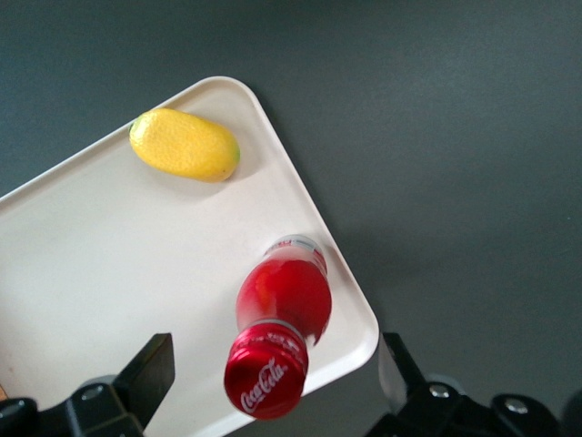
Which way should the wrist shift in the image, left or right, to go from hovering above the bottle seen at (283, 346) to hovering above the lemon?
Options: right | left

left

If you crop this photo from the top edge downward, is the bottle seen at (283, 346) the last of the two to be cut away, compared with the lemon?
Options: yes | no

yes

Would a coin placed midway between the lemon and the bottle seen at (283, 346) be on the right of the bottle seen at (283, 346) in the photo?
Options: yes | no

no

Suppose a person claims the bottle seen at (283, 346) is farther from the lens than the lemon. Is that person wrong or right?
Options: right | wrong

wrong

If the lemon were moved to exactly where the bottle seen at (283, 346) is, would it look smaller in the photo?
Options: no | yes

no

